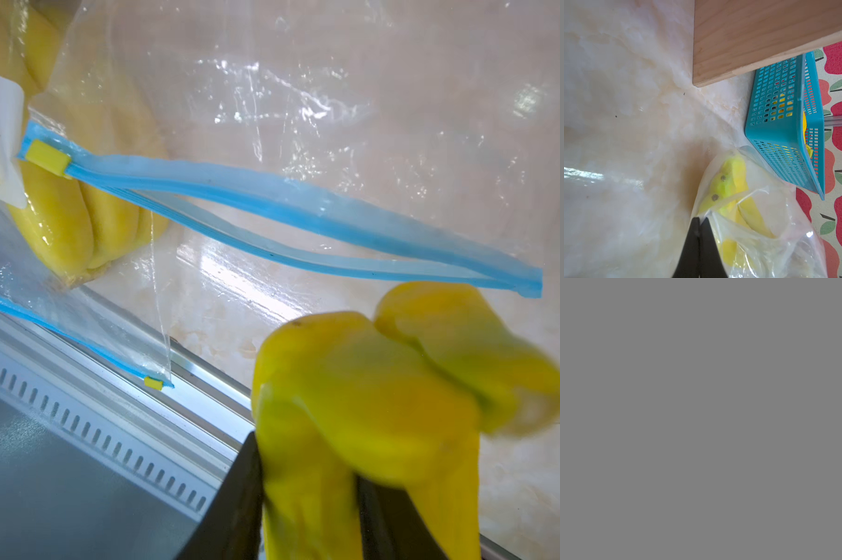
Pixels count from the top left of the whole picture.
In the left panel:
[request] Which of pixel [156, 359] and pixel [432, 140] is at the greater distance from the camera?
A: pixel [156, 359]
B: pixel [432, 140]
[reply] A
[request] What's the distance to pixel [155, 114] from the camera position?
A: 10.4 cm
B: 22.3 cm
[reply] B
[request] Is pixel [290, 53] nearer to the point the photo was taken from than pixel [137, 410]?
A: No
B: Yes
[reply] B
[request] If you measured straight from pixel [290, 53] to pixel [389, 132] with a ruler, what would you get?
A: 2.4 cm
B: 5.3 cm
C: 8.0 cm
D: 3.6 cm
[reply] C
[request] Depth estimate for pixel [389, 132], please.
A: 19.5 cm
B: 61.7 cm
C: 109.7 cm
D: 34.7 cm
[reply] A
